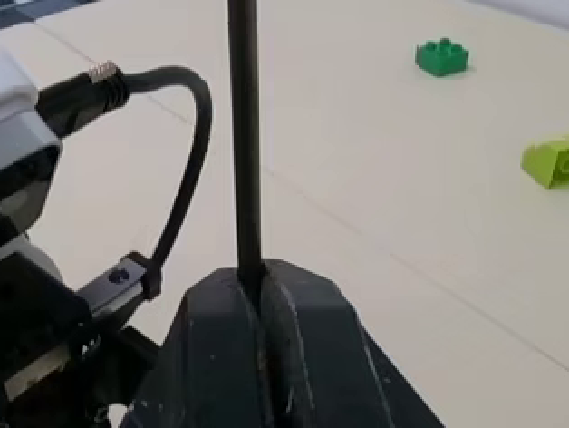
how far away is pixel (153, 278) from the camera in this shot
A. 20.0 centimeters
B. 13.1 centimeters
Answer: A
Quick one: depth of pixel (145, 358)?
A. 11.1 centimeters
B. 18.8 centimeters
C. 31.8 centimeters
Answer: B
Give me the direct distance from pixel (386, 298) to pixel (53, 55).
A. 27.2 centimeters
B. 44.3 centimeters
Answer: B
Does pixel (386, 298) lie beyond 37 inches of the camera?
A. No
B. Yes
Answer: A
